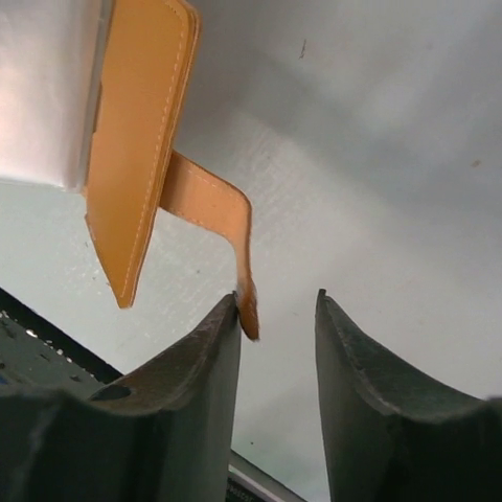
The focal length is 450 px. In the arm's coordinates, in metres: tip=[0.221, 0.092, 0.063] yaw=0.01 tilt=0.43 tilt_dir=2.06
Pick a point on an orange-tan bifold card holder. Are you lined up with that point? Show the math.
Orange-tan bifold card holder: pixel (48, 81)
Going straight down, the gripper lands at: (303, 229)
Offset right in the picture ≈ -0.090 m
Offset up in the picture ≈ 0.062 m
Picture right, in the arm's axes = (cos(yaw), sin(yaw)) = (cos(0.01), sin(0.01)) = (1.000, 0.010)
Picture up, in the arm's axes = (-sin(yaw), cos(yaw)) = (-0.010, 1.000)
Move = offset right × picture right + offset up × picture up = -0.090 × (1.000, 0.010) + 0.062 × (-0.010, 1.000) = (-0.091, 0.061) m
Target = tip + move = (0.221, 0.092) + (-0.091, 0.061) = (0.130, 0.153) m
Length of the move = √((-0.091)² + 0.061²) = 0.110 m
Lined up (within 0.02 m)? 0.110 ≥ 0.02, so no
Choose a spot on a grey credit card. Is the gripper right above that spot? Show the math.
Grey credit card: pixel (5, 52)
Going straight down, the gripper lands at: (303, 229)
Offset right in the picture ≈ -0.101 m
Offset up in the picture ≈ 0.072 m
Picture right, in the arm's axes = (cos(yaw), sin(yaw)) = (cos(0.01), sin(0.01)) = (1.000, 0.010)
Picture up, in the arm's axes = (-sin(yaw), cos(yaw)) = (-0.010, 1.000)
Move = offset right × picture right + offset up × picture up = -0.101 × (1.000, 0.010) + 0.072 × (-0.010, 1.000) = (-0.102, 0.071) m
Target = tip + move = (0.221, 0.092) + (-0.102, 0.071) = (0.119, 0.163) m
Length of the move = √((-0.102)² + 0.071²) = 0.124 m
Lined up (within 0.02 m)? 0.124 ≥ 0.02, so no
